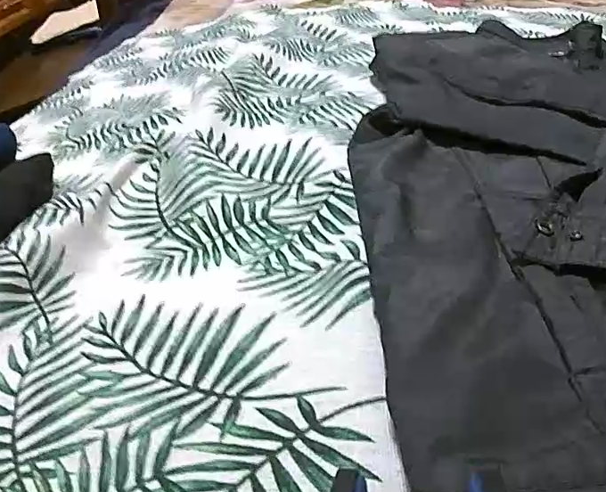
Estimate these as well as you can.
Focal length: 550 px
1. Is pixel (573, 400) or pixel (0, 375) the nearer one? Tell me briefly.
Looks like pixel (573, 400).
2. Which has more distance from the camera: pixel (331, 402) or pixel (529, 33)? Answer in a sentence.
Pixel (529, 33) sits farther back.
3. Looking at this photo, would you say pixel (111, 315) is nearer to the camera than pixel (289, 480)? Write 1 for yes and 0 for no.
0
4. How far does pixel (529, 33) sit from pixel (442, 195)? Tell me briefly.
Approximately 56cm.
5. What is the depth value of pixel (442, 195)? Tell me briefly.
31cm.
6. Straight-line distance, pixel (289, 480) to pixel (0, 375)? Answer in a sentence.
I'd say 17cm.
